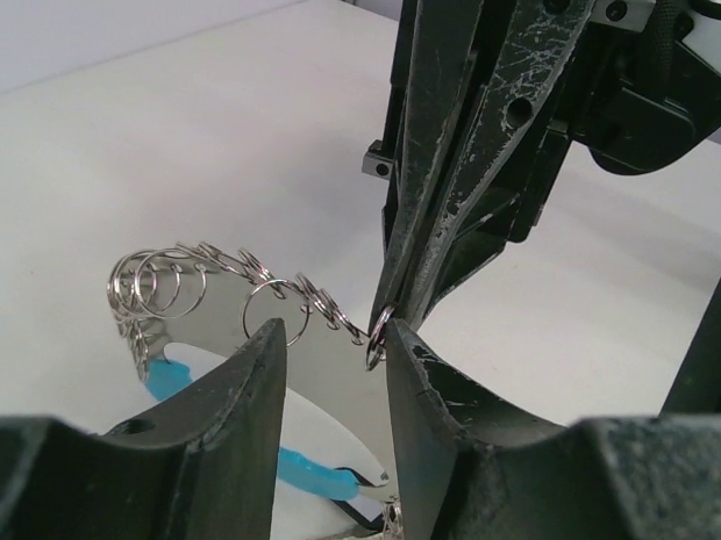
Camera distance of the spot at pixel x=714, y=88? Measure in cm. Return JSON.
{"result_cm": 17.0}
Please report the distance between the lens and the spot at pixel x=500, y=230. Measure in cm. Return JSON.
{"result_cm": 20.0}
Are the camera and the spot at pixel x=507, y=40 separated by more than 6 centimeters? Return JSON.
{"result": true}
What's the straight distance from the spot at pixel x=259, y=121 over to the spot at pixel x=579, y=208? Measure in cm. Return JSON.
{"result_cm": 34.5}
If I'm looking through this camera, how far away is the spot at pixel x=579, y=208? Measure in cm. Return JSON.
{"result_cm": 49.5}
